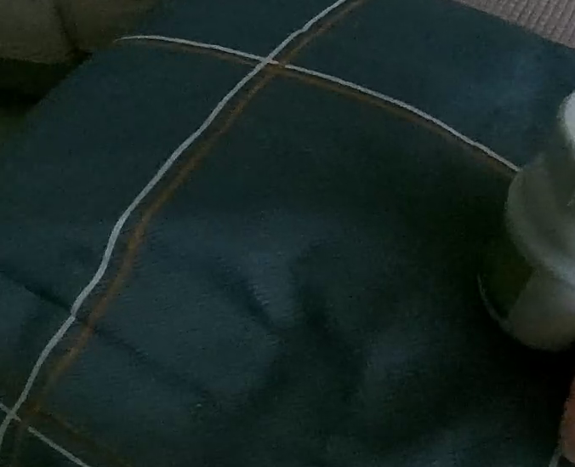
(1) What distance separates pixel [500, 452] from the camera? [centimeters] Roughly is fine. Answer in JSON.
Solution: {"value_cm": 16}
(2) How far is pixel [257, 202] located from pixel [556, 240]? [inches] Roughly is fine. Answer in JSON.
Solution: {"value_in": 5}
